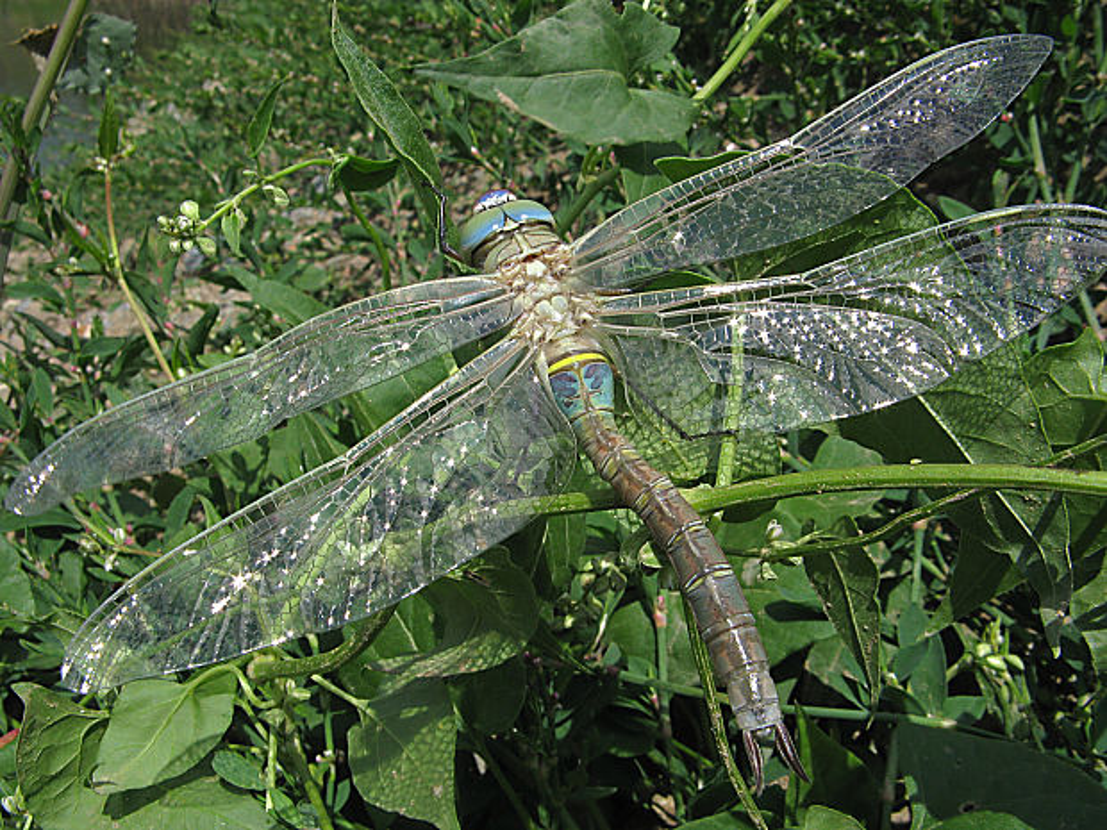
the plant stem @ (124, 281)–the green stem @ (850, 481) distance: 11.3 centimetres
